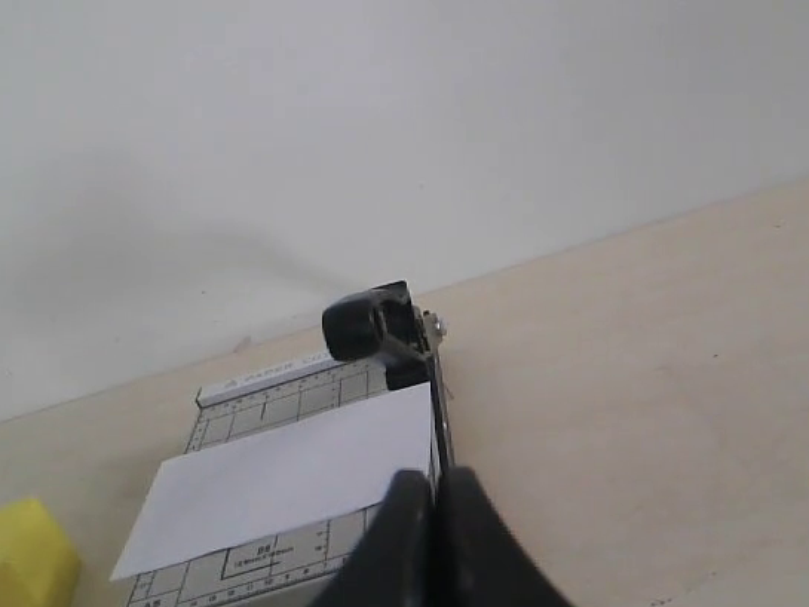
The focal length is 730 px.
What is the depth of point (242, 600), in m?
0.359
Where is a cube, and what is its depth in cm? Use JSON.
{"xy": [21, 563], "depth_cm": 42.8}
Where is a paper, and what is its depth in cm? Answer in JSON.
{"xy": [325, 466], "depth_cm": 43.3}
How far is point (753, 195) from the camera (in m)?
0.649
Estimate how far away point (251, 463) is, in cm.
45.8
